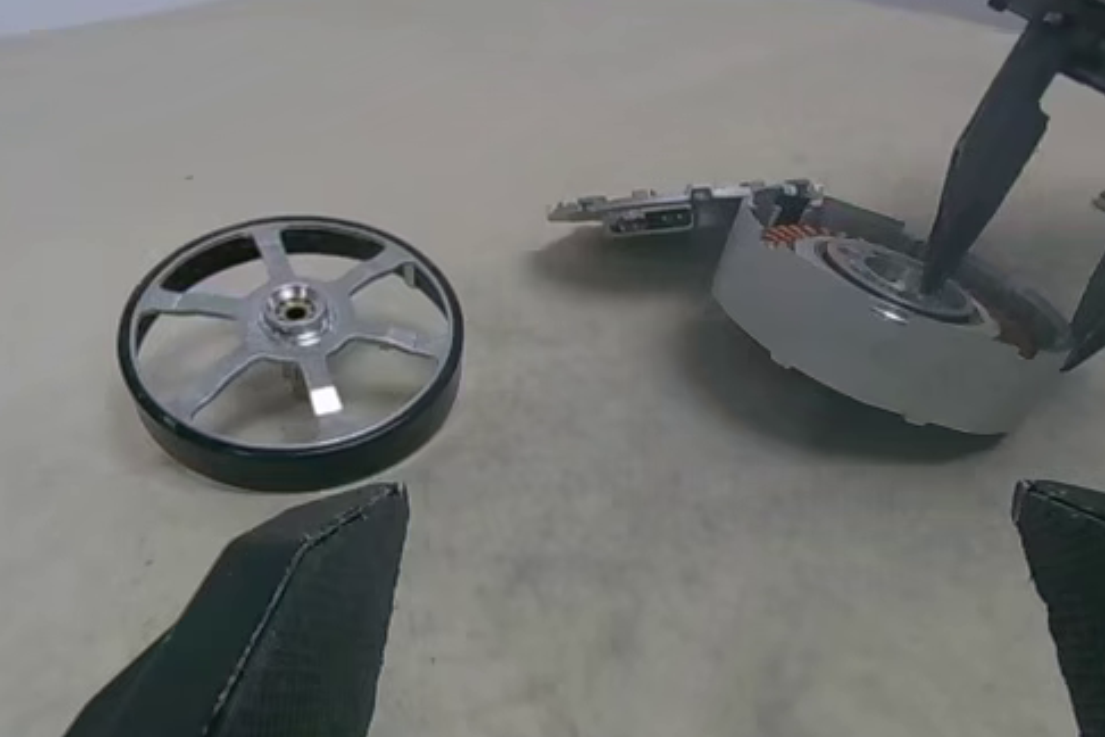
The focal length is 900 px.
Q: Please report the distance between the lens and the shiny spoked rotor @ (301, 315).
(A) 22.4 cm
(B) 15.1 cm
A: A
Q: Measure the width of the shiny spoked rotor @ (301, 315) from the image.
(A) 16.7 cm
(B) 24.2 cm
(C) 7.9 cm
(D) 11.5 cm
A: C
